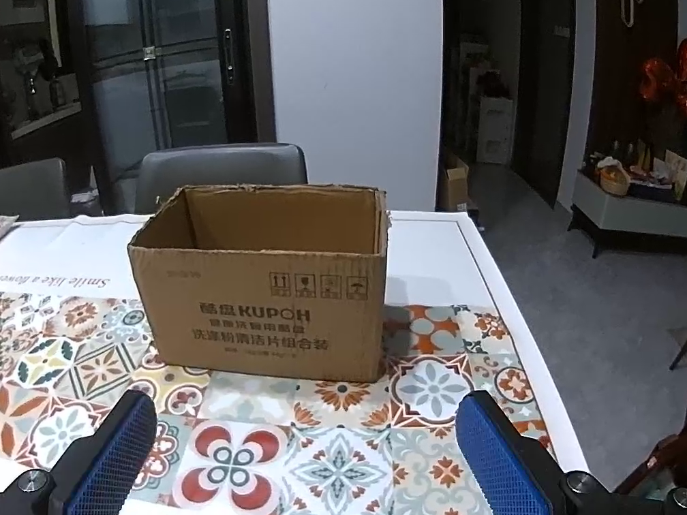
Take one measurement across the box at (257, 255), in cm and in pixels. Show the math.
Physical span ~ 20.6 cm
Opposite edges: (251, 373), (261, 186)
Span in pixels = sqrt((261 - 251)**2 + (373 - 186)**2) = 187 px
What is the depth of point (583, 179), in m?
2.006
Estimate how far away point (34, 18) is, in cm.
205.0
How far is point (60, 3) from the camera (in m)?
2.655
